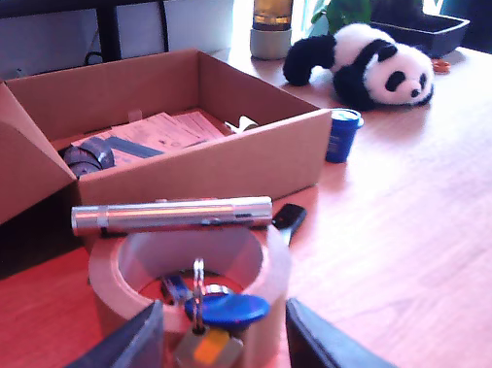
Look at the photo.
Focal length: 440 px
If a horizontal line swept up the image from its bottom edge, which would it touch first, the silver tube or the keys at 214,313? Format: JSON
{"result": "the keys"}
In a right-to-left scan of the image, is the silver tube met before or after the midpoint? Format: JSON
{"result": "after"}
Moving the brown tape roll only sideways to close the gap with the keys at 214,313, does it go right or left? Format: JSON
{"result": "right"}
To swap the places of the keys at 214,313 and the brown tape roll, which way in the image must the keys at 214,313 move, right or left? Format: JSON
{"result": "left"}
